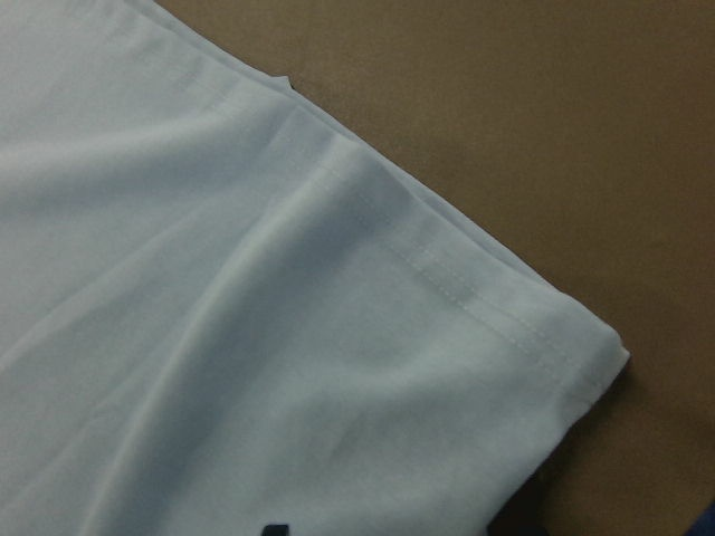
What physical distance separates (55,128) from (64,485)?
0.540ft

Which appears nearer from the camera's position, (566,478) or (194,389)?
(566,478)

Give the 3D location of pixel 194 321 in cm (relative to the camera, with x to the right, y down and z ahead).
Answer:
(-6.3, 2.1, 19.9)

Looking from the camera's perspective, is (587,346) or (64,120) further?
(64,120)

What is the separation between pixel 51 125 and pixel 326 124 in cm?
14.6

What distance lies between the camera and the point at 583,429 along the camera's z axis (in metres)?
0.153

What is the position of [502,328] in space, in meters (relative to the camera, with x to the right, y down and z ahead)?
(0.046, 0.020, 0.166)

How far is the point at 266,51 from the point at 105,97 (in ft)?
0.274

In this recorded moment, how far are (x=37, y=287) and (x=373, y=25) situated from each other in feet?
0.610

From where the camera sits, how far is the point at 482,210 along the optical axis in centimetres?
18.1

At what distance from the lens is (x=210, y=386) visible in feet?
0.620

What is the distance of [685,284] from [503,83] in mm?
94

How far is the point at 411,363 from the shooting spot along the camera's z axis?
171mm

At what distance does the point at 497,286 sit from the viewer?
17.0cm

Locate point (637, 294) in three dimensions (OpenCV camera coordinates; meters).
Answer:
(0.086, 0.009, 0.159)

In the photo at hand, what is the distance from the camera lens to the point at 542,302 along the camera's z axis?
0.165m

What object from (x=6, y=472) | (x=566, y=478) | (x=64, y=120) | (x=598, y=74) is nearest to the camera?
(x=566, y=478)

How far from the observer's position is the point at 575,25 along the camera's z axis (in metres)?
0.192

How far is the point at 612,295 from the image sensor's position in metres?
0.161

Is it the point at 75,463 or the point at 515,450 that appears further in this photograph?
the point at 75,463

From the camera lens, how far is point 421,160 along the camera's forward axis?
0.194m

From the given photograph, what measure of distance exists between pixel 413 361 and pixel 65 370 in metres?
0.144

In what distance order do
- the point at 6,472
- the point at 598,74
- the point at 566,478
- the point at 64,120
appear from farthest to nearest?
the point at 64,120 > the point at 6,472 > the point at 598,74 > the point at 566,478
